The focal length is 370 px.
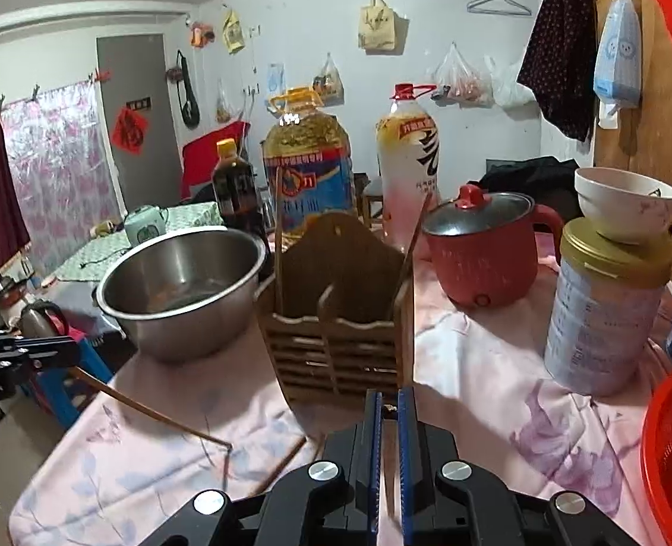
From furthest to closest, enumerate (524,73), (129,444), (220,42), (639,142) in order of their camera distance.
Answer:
(220,42) > (524,73) > (639,142) > (129,444)

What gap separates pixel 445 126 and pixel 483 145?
11.44 inches

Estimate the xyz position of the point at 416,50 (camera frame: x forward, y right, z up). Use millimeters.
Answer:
(2136, 484, 1539)

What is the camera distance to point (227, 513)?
0.209ft

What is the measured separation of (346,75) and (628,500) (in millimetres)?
2746

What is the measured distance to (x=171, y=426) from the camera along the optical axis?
0.385m

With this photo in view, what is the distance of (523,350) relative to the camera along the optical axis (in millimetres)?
406

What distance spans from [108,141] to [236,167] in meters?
2.444

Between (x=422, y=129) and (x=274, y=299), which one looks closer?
(x=274, y=299)

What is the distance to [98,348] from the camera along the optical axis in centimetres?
140.5

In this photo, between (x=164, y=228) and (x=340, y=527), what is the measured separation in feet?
6.422

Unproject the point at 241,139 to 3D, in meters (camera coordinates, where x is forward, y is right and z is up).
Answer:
(2.818, -0.800, 1.096)

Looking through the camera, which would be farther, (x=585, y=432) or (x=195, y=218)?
(x=195, y=218)

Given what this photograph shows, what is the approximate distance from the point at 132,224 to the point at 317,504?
1900 millimetres

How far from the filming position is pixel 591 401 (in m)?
0.308

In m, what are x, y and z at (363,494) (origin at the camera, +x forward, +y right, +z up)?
(0.073, 0.005, -0.050)

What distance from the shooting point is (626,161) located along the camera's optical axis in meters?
0.716

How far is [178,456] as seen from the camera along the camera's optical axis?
0.344 m

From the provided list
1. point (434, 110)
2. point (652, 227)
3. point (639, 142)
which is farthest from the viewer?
point (434, 110)

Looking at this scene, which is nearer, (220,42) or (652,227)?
(652,227)

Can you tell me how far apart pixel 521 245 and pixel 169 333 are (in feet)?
1.530

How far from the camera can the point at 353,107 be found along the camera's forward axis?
2.490 meters

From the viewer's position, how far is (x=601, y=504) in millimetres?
203
